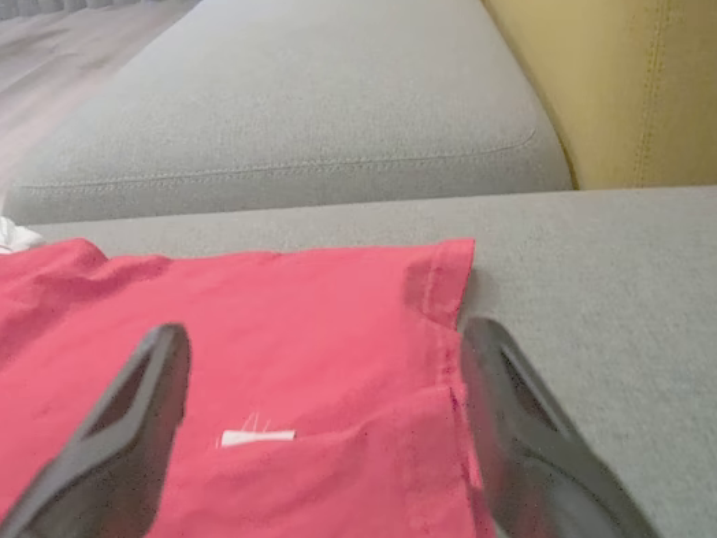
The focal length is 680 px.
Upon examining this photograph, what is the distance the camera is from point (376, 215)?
16.66 inches

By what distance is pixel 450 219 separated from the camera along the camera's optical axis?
409 mm

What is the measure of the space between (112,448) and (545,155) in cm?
59.7

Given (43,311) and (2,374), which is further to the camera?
(43,311)

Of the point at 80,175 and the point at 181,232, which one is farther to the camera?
the point at 80,175

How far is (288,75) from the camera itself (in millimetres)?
731

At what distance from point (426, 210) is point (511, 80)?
1.248 ft

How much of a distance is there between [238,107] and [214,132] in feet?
0.156

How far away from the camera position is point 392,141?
617 mm

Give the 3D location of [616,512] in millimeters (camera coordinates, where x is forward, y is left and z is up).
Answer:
(74, -28, -26)

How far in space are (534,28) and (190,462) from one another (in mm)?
785

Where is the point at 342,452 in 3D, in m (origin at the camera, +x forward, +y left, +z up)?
(0.198, 0.005, -0.054)

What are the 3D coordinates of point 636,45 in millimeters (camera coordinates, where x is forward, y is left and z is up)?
(525, -209, 168)

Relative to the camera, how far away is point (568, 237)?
14.71 inches

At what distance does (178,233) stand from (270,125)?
252 millimetres

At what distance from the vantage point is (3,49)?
9.649 feet

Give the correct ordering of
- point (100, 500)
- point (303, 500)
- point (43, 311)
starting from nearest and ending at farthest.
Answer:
point (100, 500), point (303, 500), point (43, 311)

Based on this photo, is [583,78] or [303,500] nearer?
[303,500]

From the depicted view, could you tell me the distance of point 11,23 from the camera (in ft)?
11.750

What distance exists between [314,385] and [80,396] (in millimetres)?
100

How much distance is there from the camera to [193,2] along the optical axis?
3.530 meters

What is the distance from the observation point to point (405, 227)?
40.2 centimetres

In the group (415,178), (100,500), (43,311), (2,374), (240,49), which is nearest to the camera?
(100,500)
